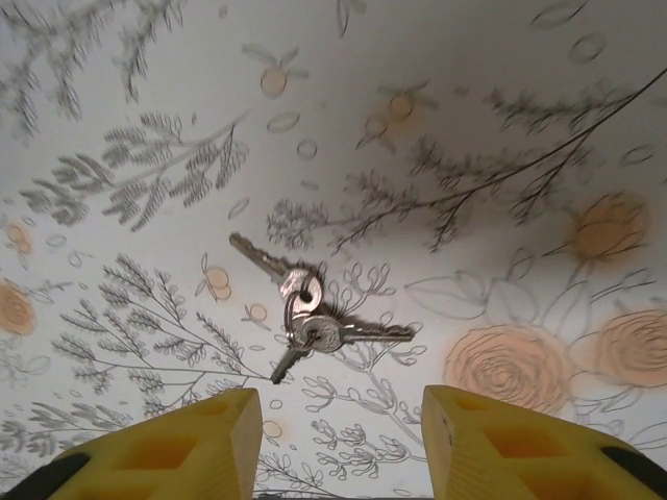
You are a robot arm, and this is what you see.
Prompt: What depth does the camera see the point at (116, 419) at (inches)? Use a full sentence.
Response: The point at (116, 419) lies at roughly 7.8 in from the camera.

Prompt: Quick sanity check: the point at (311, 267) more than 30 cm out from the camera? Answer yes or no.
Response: No

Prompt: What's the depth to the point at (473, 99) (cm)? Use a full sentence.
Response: In camera coordinates, the point at (473, 99) has a depth of 11.1 cm.

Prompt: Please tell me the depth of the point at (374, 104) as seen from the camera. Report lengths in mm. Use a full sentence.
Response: The distance from the camera to the point at (374, 104) is 119 mm.

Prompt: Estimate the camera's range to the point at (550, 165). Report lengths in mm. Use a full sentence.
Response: From the viewpoint of this photo, the point at (550, 165) is 111 mm away.

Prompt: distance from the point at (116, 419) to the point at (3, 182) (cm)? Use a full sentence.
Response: The segment joining the point at (116, 419) and the point at (3, 182) has a length of 12.0 cm.

